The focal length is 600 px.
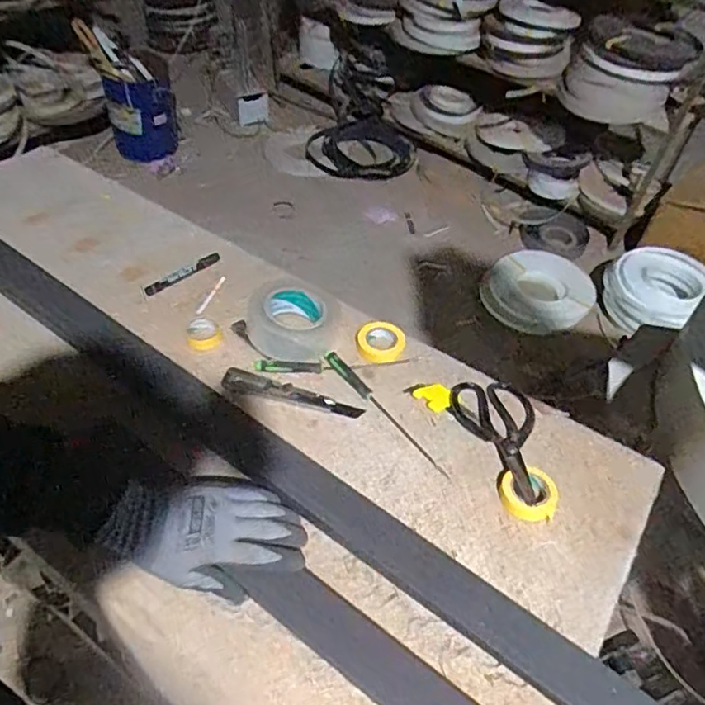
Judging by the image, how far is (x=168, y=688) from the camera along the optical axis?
0.551 m

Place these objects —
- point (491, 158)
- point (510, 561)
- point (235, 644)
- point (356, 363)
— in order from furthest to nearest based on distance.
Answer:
point (491, 158), point (356, 363), point (510, 561), point (235, 644)

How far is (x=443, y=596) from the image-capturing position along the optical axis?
22.11 inches

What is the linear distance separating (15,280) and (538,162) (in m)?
2.252

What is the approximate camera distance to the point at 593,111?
2388 millimetres

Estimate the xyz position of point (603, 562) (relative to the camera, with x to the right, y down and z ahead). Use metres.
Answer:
(0.268, 0.224, 0.642)

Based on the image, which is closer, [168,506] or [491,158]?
[168,506]

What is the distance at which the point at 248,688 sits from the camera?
1.775 feet

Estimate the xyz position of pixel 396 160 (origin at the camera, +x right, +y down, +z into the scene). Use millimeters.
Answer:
(201, -875, 2743)

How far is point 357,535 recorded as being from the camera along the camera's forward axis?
0.608 m

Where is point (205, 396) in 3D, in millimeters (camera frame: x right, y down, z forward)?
(-172, 52, 706)

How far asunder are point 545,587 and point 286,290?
497 millimetres

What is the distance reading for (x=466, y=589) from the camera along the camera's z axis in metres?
0.556

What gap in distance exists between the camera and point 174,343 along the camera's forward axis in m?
0.813

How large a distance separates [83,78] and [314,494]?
2272mm

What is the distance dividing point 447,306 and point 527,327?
0.348 metres

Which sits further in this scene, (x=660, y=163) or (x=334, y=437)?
(x=660, y=163)

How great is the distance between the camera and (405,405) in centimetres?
78.3

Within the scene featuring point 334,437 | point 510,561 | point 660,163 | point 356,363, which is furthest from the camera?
point 660,163

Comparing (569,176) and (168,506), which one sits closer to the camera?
(168,506)

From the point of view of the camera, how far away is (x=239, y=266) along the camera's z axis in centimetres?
93.2

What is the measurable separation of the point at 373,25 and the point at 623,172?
1.199 m

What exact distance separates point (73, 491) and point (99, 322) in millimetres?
336
